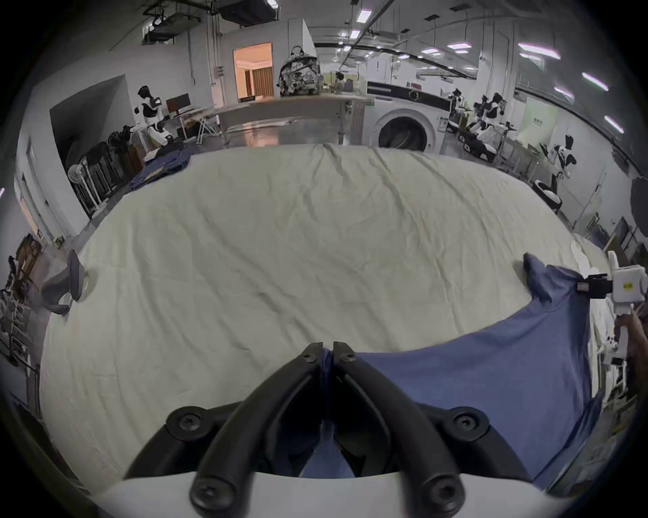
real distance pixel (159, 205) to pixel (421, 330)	602 mm
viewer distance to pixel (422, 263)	266 mm
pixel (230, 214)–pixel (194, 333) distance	224 mm
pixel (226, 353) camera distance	178 mm
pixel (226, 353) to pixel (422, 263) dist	287 mm
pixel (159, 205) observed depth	360 mm
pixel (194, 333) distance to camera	187 mm
